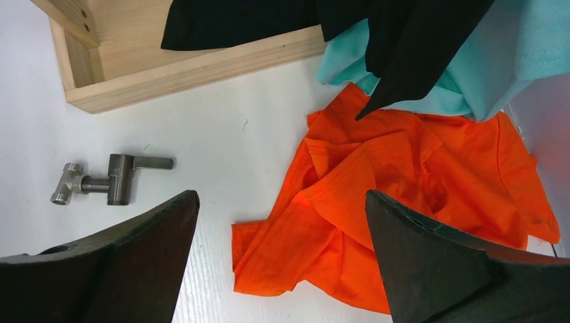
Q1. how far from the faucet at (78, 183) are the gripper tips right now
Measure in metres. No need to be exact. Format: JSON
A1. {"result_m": 0.32}

